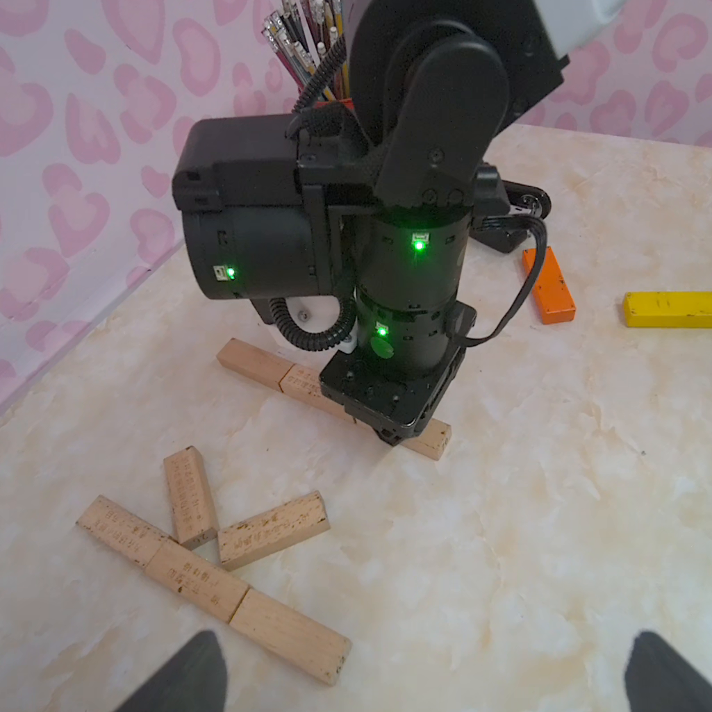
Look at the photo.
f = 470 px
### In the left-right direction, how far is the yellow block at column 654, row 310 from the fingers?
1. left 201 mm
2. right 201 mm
2.

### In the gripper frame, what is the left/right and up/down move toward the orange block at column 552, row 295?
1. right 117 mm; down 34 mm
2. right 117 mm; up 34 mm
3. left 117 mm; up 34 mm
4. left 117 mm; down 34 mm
1.

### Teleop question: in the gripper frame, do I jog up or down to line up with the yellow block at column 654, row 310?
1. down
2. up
1.

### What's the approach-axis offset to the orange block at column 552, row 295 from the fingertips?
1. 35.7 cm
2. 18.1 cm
1.

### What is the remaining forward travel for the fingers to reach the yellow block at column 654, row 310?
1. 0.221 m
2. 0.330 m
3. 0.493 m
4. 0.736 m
2.

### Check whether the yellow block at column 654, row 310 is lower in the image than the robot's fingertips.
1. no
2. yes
1.

